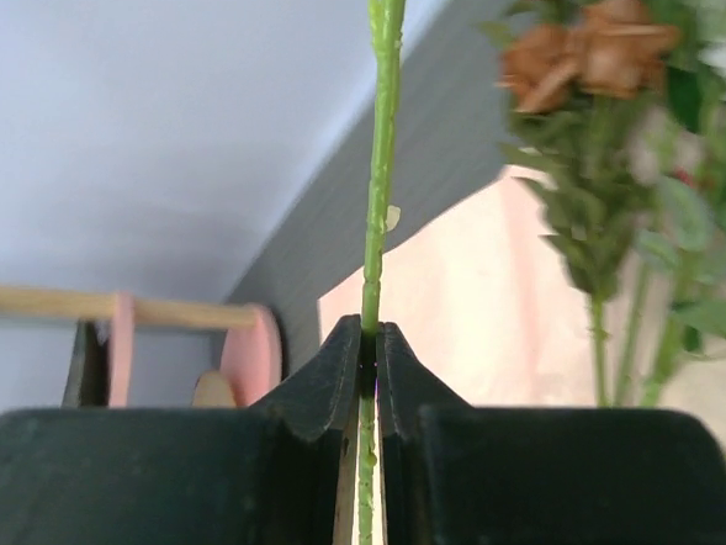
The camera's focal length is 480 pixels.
Tell me the distance from the viewpoint to the point at x=199, y=336.
About 92.7 centimeters
Is the separation between the point at x=398, y=229 and the camera under 30 centimeters? Return a boolean.
False
At what distance from the camera does the point at x=551, y=41 appear?
About 23.0 centimeters
What's the camera depth reading for the point at x=656, y=358?
About 23.0 centimeters
Measure how far the point at x=158, y=238 and the point at x=551, y=41 are from each other.
About 61.7 centimeters
How far does the point at x=398, y=229 sit from the point at x=656, y=358?
About 25.0 centimeters
Does the point at x=592, y=276 appear deeper in the image than the point at x=158, y=238? Return a boolean.
False
Tell me how far into the scene the point at x=619, y=306 sits, measured from the camera.
About 26.0 centimeters
